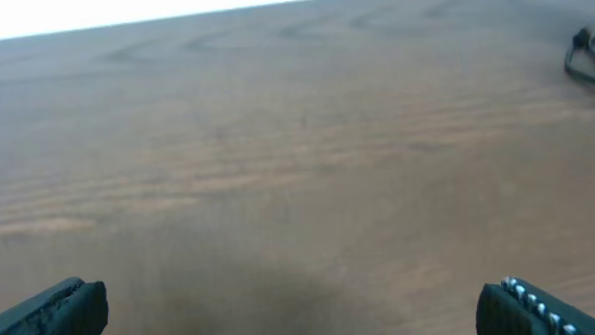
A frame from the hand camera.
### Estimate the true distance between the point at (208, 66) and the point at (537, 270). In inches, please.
Roughly 13.7 inches.

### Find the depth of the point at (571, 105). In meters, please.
That's 0.375 meters.

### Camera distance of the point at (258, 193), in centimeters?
The camera is 29.8 centimeters from the point at (258, 193).

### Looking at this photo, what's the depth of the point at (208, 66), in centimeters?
The point at (208, 66) sits about 43.6 centimeters away.

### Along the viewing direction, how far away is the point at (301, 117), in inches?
Estimated at 14.4 inches.

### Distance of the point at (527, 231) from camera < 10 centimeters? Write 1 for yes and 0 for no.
0

